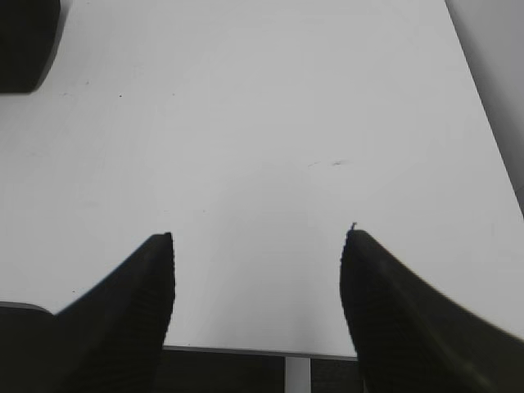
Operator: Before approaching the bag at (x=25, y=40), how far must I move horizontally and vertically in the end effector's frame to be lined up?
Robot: Left: 0.220 m and up: 0.036 m.
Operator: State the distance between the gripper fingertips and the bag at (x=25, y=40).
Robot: Approximately 0.389 m.
